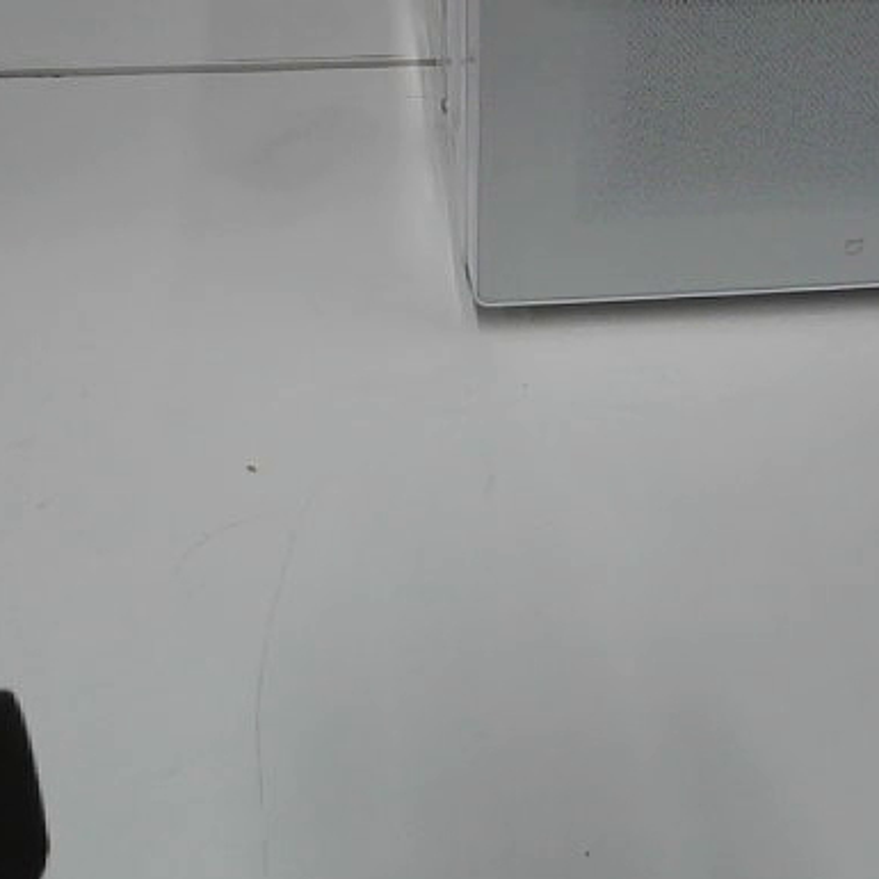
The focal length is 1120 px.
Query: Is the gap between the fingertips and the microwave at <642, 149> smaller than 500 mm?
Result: yes
